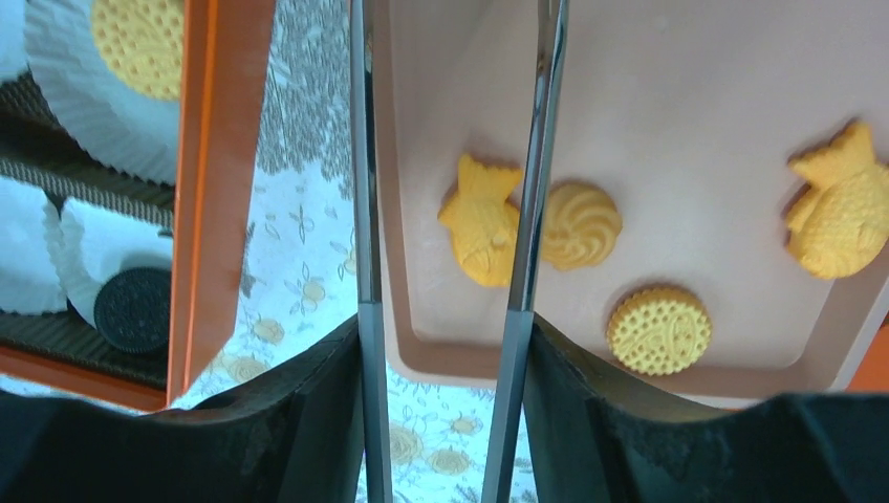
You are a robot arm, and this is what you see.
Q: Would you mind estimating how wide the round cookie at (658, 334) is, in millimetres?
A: 48 millimetres.
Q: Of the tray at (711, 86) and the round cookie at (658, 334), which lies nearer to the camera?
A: The tray.
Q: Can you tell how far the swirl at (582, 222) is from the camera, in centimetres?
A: 19.6 centimetres.
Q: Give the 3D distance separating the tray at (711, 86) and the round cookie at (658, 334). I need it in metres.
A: 0.113 metres.
